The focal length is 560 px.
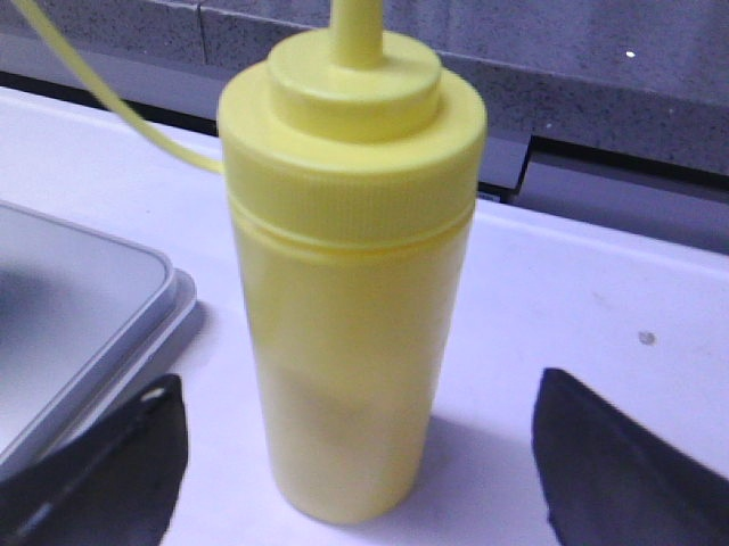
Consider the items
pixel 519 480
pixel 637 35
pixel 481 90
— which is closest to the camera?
pixel 519 480

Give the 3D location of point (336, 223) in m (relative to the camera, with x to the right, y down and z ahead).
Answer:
(-0.005, -0.007, 0.115)

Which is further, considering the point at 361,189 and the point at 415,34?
the point at 415,34

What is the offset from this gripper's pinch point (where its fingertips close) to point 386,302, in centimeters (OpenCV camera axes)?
(0.3, -2.2, 1.9)

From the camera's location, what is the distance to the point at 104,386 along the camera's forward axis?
23.5cm

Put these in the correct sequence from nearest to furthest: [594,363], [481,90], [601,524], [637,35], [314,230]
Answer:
[601,524], [314,230], [594,363], [481,90], [637,35]

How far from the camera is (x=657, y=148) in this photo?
1.042 ft

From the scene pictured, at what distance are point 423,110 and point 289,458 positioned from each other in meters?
0.131

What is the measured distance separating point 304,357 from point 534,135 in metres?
0.268

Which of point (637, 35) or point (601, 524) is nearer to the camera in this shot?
point (601, 524)

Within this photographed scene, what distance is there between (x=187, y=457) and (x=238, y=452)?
0.414 ft

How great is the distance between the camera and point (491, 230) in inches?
14.11

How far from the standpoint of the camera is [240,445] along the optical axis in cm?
23.9

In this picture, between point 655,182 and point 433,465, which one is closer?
point 433,465

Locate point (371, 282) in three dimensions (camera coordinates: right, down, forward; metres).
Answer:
(0.003, 0.005, 0.129)

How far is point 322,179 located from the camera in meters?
0.109

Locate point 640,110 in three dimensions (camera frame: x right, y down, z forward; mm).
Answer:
(153, -81, 309)

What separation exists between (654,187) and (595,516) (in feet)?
1.005

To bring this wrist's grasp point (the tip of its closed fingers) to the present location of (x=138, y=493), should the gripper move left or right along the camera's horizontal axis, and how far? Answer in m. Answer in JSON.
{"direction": "left", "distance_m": 0.040}

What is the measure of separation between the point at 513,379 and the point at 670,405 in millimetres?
73

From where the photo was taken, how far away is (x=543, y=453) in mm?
118

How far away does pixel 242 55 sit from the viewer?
1.216 ft

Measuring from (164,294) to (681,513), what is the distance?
22.8cm

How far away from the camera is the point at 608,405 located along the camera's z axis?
9.6 centimetres

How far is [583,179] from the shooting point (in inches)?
14.35

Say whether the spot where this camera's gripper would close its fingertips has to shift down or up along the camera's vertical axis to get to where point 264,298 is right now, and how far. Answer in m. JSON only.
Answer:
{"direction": "up", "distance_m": 0.022}

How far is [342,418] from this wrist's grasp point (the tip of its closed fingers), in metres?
0.055
